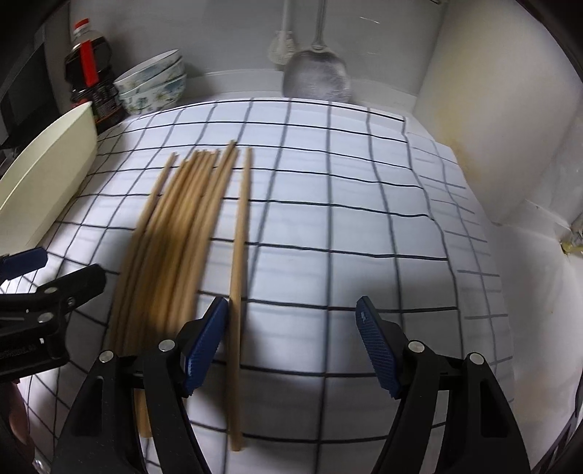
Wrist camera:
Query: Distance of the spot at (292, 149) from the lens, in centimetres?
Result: Approximately 20.6 cm.
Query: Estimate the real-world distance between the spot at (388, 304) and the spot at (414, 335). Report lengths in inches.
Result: Straight line: 1.0 in.
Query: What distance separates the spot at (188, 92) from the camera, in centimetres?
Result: Depth: 30.1 cm.
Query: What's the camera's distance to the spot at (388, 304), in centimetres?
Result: Approximately 12.7 cm.
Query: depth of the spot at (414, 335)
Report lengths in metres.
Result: It's 0.115 m away.
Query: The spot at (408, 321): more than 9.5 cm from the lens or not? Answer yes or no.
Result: Yes
